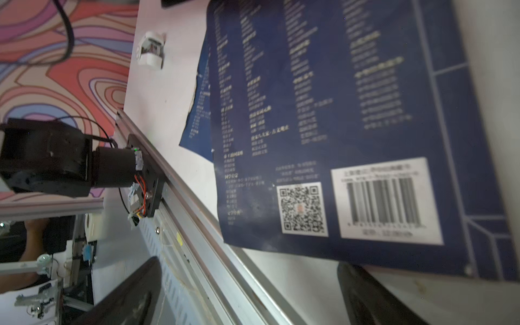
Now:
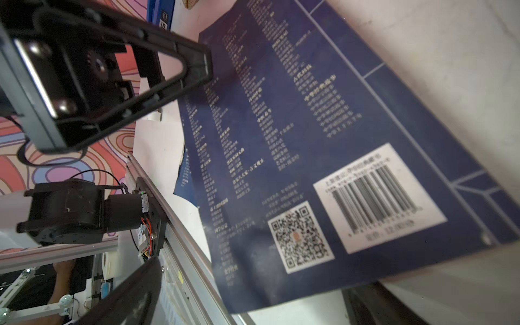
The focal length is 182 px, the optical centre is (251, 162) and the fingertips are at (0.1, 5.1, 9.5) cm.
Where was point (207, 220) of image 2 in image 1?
[219, 164]
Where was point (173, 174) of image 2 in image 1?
[178, 125]
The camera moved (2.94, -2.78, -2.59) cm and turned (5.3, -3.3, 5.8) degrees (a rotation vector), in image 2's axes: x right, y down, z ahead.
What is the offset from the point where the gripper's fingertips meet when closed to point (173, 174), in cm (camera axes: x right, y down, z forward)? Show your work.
In image 1: (178, 125)
Lens distortion: small, but non-square pixels can throw off triangulation
Estimated depth ≈ 28.5 cm
Right of the camera ≈ -12.1 cm
Down from the camera ≈ 1.7 cm
Offset = (right, down, depth) - fingertips = (-12.1, 1.7, 28.5) - (0.1, 5.1, 9.5) = (-12.2, -3.4, 19.0) cm
Between the fingers? no
